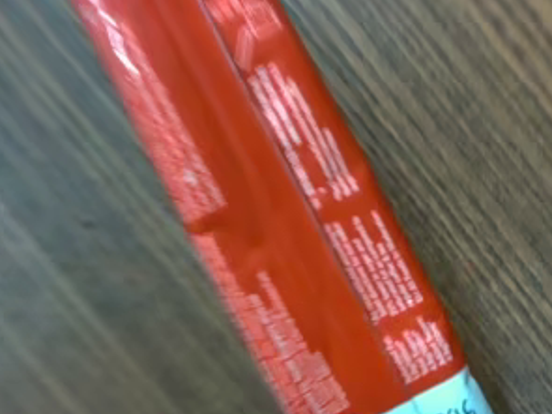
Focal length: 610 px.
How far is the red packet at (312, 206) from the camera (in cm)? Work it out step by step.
Actual size ≈ 2.9 cm
Endpoints: (204, 262), (371, 176)
Apparent size = √((371 - 204)² + (262 - 176)²) = 188 px
Distance = focal length · actual size / apparent size = 610 · 2.9 / 188 = 9.4 cm
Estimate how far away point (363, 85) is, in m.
0.102
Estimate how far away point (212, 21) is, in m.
0.090
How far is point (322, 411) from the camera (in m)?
0.095
